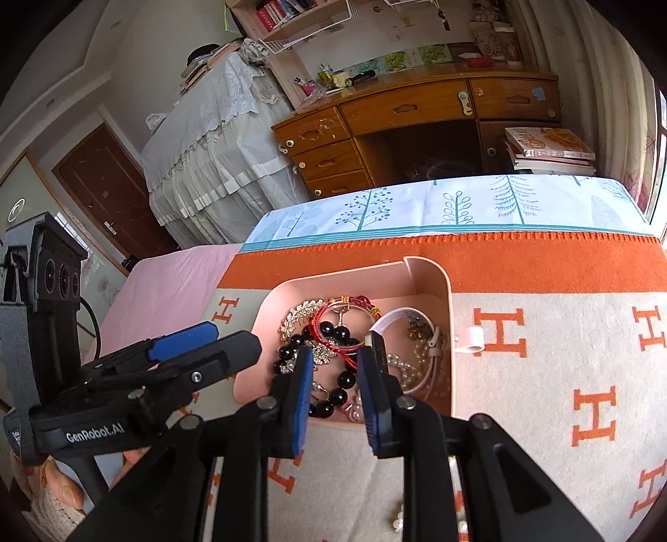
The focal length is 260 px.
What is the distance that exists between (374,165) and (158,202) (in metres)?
1.72

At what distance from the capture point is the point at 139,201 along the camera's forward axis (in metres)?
2.31

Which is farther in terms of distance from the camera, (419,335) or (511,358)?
(419,335)

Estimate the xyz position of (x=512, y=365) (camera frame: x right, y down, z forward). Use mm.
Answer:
(134, 58, 151)

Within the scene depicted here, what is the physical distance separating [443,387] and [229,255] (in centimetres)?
71.5

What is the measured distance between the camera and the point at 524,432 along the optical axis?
11.7cm

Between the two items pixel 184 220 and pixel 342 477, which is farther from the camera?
pixel 184 220

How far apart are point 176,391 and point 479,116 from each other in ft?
3.23

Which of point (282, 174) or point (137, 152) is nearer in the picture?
point (282, 174)

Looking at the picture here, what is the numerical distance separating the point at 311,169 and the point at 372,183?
11.53 inches

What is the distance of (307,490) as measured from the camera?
6.19 inches

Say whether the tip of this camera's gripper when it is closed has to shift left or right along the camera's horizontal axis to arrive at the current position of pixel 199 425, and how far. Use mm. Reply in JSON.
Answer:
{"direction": "left", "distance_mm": 42}

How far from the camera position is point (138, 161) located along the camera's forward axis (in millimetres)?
2131

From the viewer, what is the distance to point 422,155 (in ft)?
3.61

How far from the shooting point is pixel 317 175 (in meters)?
1.11

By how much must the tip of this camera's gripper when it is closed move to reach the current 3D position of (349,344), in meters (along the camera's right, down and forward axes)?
(0.011, 0.012, 0.082)

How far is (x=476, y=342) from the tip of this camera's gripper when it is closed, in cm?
9.6

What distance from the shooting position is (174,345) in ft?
0.53

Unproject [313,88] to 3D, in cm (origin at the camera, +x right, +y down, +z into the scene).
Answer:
(-11.1, -104.6, 103.7)

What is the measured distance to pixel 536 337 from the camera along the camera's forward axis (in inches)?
5.95

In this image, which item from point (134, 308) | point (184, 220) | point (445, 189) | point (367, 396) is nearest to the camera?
point (367, 396)

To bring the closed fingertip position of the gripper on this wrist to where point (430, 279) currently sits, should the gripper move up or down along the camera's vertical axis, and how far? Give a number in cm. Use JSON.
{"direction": "up", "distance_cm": 4.2}

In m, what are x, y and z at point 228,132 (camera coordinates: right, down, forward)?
(-0.513, -0.749, 0.994)

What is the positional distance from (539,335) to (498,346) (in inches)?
1.51

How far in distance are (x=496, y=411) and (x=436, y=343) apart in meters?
0.07

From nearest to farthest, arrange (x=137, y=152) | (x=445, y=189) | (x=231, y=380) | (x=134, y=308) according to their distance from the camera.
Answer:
(x=231, y=380) < (x=445, y=189) < (x=134, y=308) < (x=137, y=152)

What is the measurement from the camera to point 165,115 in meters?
1.23
